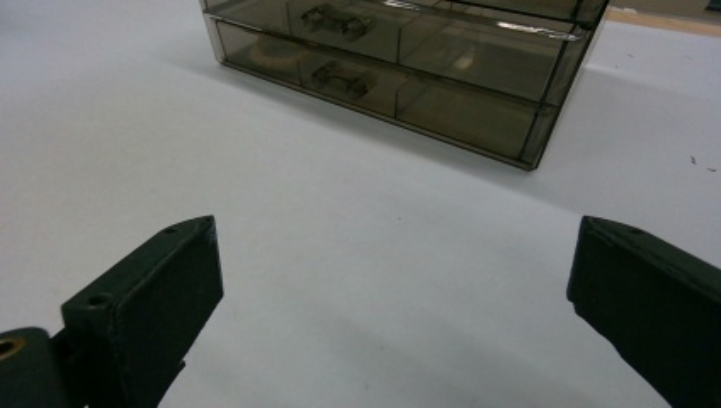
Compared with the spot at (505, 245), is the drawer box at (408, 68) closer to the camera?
Nope

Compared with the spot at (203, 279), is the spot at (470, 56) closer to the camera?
Nope

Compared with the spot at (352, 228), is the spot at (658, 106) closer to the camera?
Nope

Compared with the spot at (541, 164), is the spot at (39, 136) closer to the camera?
Nope

